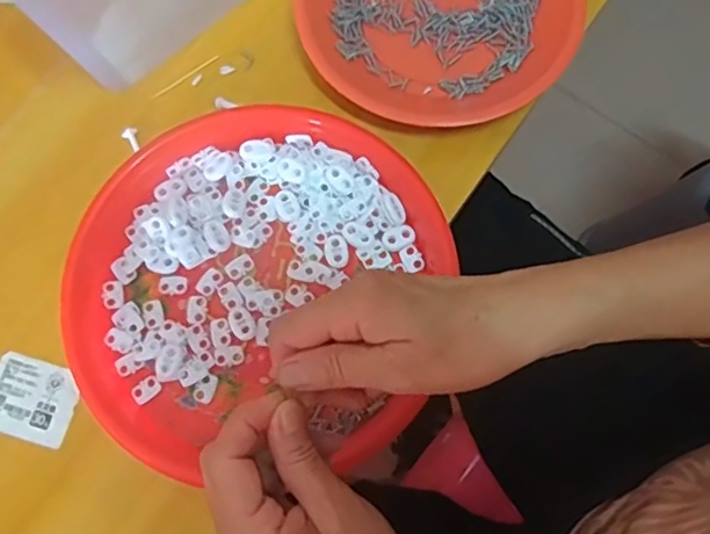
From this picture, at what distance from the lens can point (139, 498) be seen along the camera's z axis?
1.411 ft

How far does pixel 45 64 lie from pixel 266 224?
0.200 metres

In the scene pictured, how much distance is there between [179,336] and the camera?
422 mm

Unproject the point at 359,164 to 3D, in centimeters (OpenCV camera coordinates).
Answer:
(0.2, -6.8, 44.5)

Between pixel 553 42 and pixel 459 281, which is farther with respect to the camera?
pixel 553 42

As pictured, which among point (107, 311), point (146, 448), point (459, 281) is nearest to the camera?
point (459, 281)

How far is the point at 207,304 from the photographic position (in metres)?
0.430

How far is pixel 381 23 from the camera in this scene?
48.1 cm

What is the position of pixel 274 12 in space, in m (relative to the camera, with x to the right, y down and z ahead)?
(-0.058, -0.182, 0.479)

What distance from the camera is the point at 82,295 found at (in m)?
0.422

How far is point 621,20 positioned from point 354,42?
0.824m

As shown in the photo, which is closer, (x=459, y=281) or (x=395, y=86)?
(x=459, y=281)

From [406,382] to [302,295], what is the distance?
0.503 feet

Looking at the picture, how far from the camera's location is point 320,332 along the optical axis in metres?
0.307

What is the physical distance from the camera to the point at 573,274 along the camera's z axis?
1.014 feet

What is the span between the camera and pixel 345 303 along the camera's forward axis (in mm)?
301

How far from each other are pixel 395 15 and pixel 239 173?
162mm

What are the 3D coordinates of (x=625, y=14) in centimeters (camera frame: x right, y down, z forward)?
(45.3, -42.2, 111.8)

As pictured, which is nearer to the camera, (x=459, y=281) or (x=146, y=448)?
(x=459, y=281)

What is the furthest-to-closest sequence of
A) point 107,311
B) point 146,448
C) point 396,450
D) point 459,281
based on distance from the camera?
point 396,450 > point 107,311 > point 146,448 > point 459,281

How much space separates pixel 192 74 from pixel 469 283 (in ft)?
0.932

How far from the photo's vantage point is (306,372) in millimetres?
309

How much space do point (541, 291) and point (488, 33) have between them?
9.71 inches
